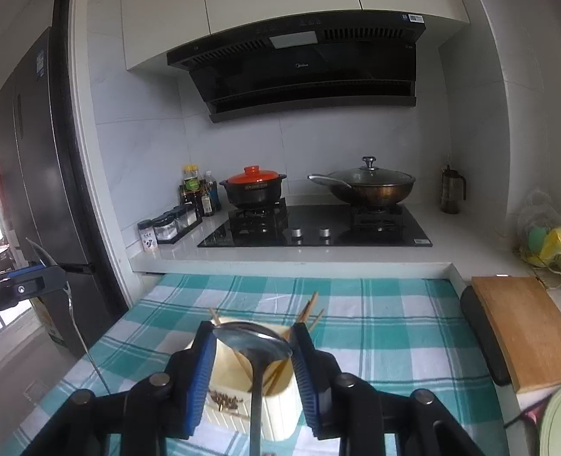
How far away does the spot at [350, 257] sit from the point where this was shot, in m?

0.692 m

How far away does the spot at [435, 126] sit from the point where this was shot, in m?

0.988 m

How far away does the spot at [341, 78] sit from the point where this was shot, in m?

0.905 m

How far away does the spot at [208, 45] sit from the point where this was shot, in m?

0.736 m

